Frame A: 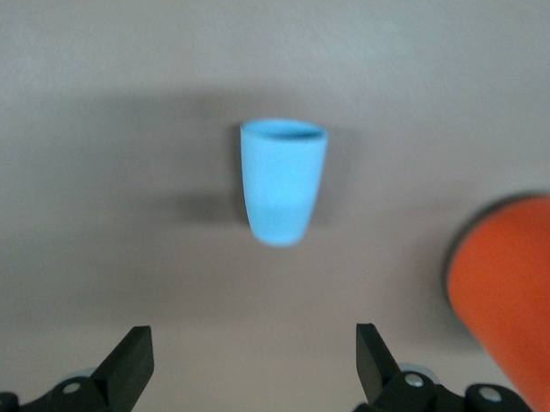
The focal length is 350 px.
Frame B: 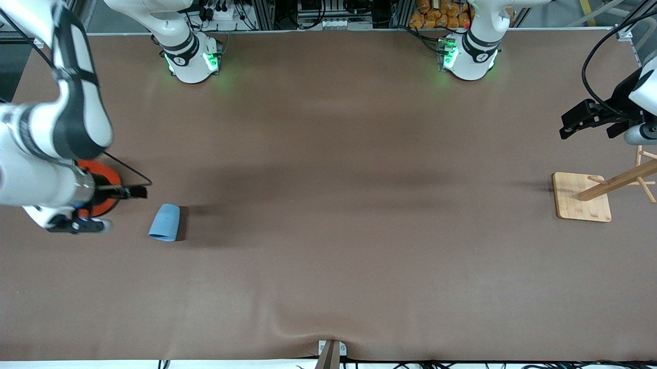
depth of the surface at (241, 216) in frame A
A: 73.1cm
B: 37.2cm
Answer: B
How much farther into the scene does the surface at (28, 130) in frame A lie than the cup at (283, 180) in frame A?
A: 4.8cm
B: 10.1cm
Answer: A
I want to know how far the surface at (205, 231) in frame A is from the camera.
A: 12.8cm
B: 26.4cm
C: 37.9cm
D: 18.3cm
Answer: C
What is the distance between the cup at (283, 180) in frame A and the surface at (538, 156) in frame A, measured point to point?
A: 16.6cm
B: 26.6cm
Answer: B
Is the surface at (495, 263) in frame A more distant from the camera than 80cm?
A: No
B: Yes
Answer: A
